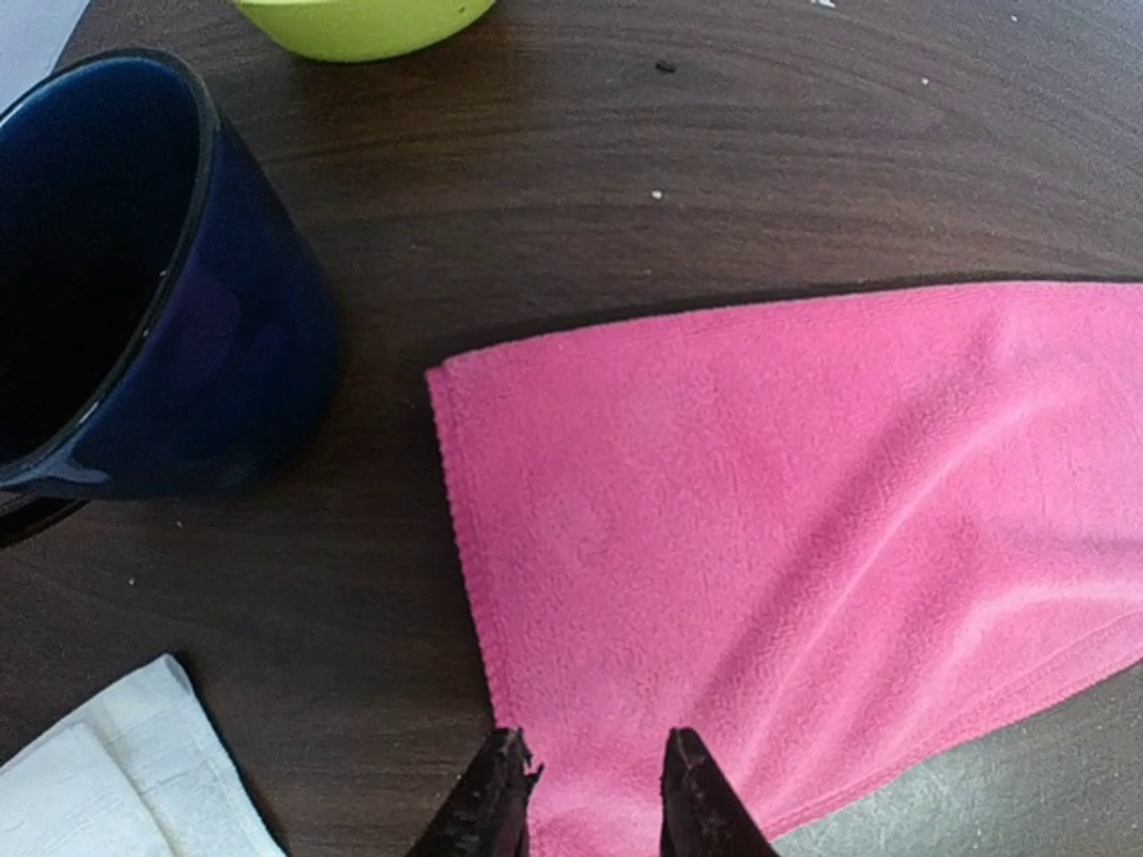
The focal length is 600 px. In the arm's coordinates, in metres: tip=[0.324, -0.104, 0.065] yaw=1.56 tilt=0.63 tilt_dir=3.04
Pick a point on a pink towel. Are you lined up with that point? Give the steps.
Pink towel: pixel (824, 534)
Spot straight below the gripper: (577, 693)
Error right in the image ~ 0.067 m
Error up in the image ~ 0.042 m
Image right, in the arm's axes = (cos(yaw), sin(yaw)) = (cos(1.56), sin(1.56)) = (0.011, 1.000)
Image up, in the arm's axes = (-sin(yaw), cos(yaw)) = (-1.000, 0.011)
Move = error right * image right + error up * image up = 0.067 * (0.011, 1.000) + 0.042 * (-1.000, 0.011) = (-0.041, 0.067) m
Target = tip + move = (0.324, -0.104) + (-0.041, 0.067) = (0.283, -0.037) m
Length of the move = sqrt((-0.041)**2 + 0.067**2) = 0.079 m
Lined up (within 0.02 m)? 0.079 >= 0.02, so no
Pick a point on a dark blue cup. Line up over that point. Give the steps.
Dark blue cup: pixel (168, 325)
Spot straight below the gripper: (577, 693)
Error right in the image ~ -0.066 m
Error up in the image ~ 0.065 m
Image right, in the arm's axes = (cos(yaw), sin(yaw)) = (cos(1.56), sin(1.56)) = (0.011, 1.000)
Image up, in the arm's axes = (-sin(yaw), cos(yaw)) = (-1.000, 0.011)
Move = error right * image right + error up * image up = -0.066 * (0.011, 1.000) + 0.065 * (-1.000, 0.011) = (-0.066, -0.065) m
Target = tip + move = (0.324, -0.104) + (-0.066, -0.065) = (0.258, -0.169) m
Length of the move = sqrt((-0.066)**2 + (-0.065)**2) = 0.093 m
Lined up already (within 0.02 m)? 0.093 >= 0.02, so no
